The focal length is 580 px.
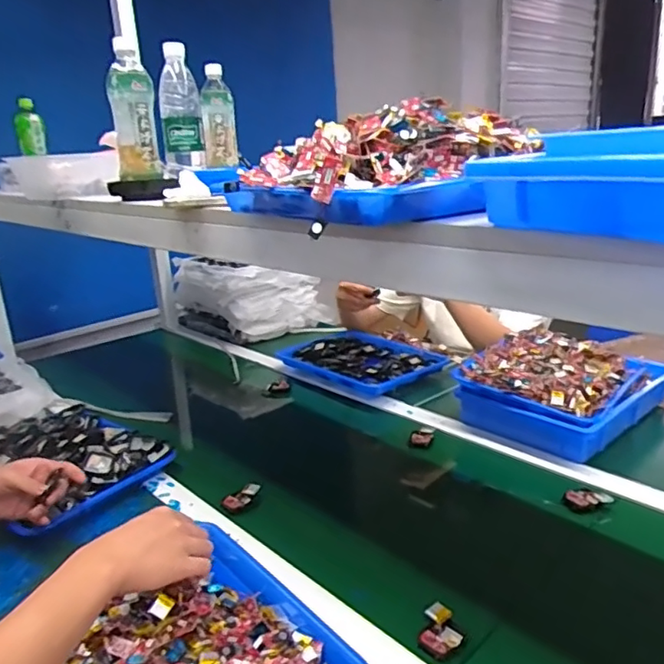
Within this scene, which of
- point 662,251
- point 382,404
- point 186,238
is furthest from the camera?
point 382,404

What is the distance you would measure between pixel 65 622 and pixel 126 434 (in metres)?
0.474

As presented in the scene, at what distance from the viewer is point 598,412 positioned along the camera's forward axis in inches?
34.19

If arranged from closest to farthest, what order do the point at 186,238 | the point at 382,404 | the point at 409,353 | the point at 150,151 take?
the point at 186,238 < the point at 150,151 < the point at 382,404 < the point at 409,353

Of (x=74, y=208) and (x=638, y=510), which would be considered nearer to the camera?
(x=638, y=510)

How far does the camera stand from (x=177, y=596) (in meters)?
0.586

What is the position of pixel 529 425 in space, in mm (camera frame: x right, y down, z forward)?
(305, 145, 901)

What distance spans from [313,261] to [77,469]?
1.518ft

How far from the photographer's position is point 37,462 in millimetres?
758

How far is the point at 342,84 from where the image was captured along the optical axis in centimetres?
257.7

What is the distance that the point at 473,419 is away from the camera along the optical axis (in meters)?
0.970

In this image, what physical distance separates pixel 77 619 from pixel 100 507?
35.0cm

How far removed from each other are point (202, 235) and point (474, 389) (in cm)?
51.6

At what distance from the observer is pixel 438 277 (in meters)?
0.434

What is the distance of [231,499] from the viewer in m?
0.798

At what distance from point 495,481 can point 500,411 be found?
5.44 inches

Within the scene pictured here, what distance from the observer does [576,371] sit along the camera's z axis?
3.237ft

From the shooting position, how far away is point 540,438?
88.9cm

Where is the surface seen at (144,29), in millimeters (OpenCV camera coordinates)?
(-454, -733, 1413)

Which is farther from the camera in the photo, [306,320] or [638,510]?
[306,320]

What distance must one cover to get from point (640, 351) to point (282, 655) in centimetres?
254.9

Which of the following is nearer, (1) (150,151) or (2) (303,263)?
(2) (303,263)

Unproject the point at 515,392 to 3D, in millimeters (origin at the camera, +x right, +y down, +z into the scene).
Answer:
(288, 94, 914)
